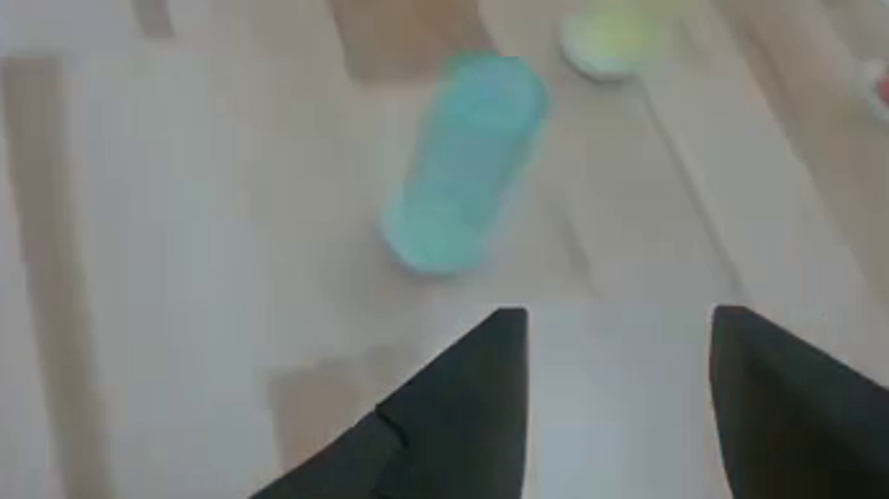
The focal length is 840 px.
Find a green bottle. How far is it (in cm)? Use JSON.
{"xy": [466, 163], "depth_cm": 17.7}
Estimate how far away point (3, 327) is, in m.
0.18
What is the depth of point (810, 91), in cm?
29.2
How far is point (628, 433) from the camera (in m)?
0.21
